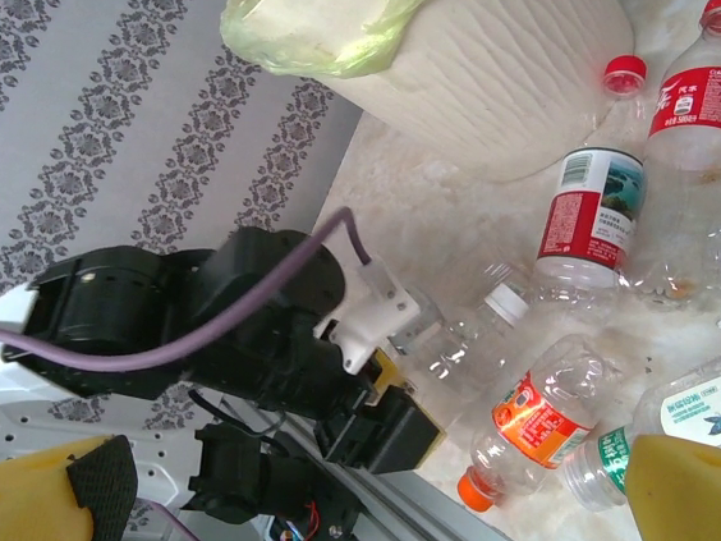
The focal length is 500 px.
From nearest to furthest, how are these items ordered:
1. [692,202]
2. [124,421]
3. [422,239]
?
[692,202]
[422,239]
[124,421]

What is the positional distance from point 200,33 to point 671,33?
2.083 feet

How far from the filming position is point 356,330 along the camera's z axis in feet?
1.16

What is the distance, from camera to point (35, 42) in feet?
2.17

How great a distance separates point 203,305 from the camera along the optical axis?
0.27m

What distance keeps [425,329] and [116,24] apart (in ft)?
2.03

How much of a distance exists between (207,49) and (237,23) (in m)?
0.45

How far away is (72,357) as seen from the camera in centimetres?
25.9

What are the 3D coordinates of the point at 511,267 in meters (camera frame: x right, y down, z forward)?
(0.144, -0.002, 0.473)

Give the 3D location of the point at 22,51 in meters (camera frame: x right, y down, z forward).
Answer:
(-0.434, -0.281, 0.654)

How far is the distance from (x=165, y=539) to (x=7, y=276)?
1.528 feet

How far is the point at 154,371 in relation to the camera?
0.28 metres

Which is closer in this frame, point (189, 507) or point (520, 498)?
point (520, 498)

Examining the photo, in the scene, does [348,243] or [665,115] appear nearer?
[665,115]

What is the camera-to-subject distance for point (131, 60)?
28.40 inches

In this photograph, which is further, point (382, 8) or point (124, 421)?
point (124, 421)

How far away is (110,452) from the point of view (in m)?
0.09

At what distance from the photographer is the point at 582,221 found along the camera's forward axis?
361mm

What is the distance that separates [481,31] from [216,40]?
54.9 centimetres

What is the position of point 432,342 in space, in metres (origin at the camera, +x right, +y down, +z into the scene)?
(0.073, 0.072, 0.502)

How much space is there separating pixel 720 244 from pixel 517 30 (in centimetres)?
21.2

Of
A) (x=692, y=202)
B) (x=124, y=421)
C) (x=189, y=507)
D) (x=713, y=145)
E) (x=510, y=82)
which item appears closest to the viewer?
(x=713, y=145)

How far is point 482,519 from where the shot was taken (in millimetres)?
402
